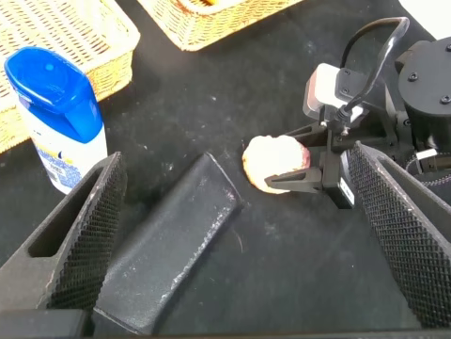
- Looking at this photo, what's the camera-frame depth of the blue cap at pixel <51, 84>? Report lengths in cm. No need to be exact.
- 16 cm from the camera.
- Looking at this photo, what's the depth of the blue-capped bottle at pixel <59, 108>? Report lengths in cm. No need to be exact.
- 16 cm from the camera.
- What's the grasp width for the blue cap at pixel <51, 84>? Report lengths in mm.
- Close to 35 mm.
